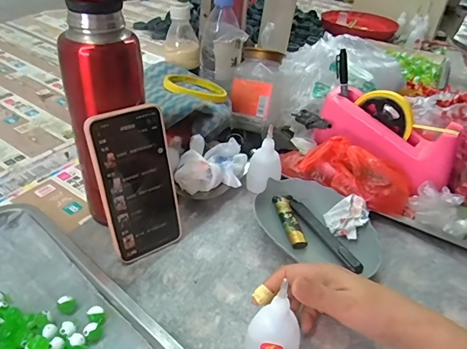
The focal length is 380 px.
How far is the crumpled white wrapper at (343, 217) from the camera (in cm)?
46.6
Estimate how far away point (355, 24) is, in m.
1.21
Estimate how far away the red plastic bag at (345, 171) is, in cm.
50.4
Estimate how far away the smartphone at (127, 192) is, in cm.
39.8
